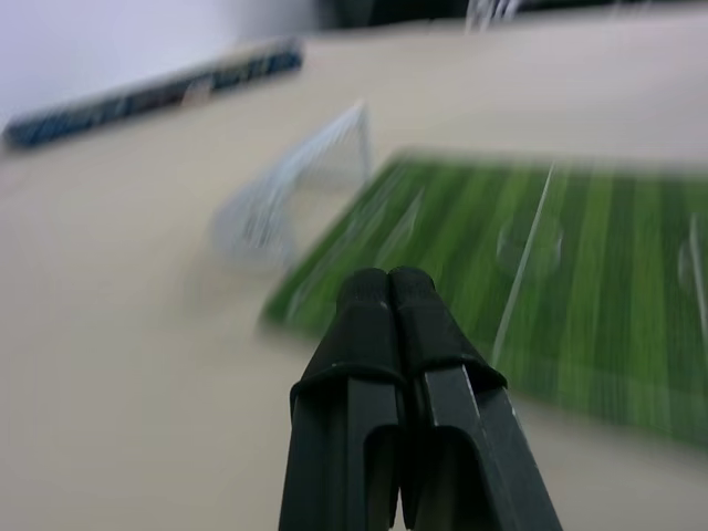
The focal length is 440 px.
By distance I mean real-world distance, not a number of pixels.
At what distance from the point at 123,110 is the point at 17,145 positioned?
0.13m

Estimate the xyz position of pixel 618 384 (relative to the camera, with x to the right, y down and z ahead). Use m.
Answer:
(0.097, 0.043, 0.158)

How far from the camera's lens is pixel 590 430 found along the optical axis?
0.15 meters

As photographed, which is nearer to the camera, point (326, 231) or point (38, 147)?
point (326, 231)

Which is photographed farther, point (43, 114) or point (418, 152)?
point (43, 114)

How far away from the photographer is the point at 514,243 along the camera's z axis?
9.22 inches

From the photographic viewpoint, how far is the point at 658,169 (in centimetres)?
26.1

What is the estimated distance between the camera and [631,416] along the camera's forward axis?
0.15 m

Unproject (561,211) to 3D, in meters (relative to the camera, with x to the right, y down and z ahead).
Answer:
(0.118, -0.032, 0.248)

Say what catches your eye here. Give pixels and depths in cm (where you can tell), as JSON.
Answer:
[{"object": "mat", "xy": [553, 277], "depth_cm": 20.8}, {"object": "goal", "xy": [293, 187]}]

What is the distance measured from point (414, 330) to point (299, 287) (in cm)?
17.4

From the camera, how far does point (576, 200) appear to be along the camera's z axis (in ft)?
0.83

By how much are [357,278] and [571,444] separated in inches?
4.19

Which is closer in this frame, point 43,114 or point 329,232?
point 329,232

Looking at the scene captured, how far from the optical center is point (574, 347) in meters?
0.17

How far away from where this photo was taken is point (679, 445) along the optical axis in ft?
0.45

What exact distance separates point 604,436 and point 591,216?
135 millimetres

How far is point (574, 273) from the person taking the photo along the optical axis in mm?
207
